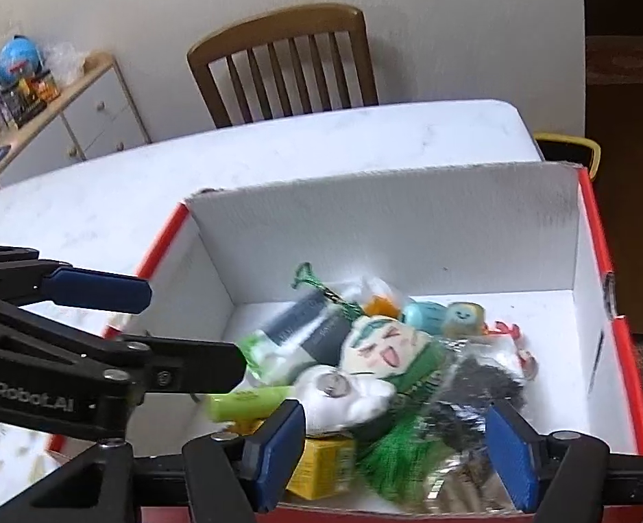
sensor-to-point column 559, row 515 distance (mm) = 60
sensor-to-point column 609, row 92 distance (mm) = 1979
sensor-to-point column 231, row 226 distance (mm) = 373
